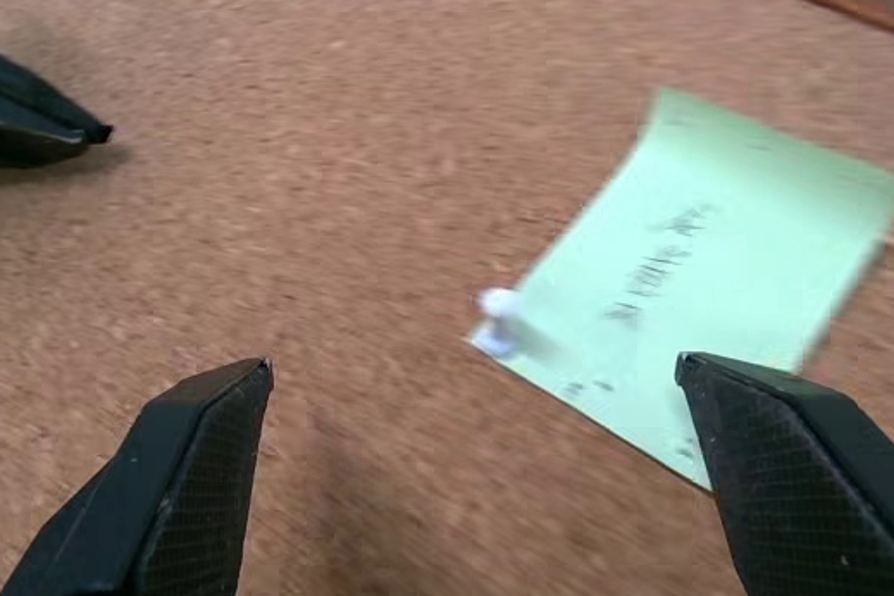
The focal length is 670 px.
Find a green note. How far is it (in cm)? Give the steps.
Pixel: (732, 231)
Edge pixels: (596, 197), (810, 345)
Size in pixels = sqrt((810 - 596)^2 + (345 - 197)^2) = 260 px
True size ≈ 5.2 cm
Depth = focal length * true size / size in pixels = 670 * 5.2 / 260 = 13.4 cm
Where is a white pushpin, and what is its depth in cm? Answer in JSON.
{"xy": [498, 304], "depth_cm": 12.2}
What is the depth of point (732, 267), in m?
0.132
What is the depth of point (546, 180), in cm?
15.3
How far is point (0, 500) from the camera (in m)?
0.124
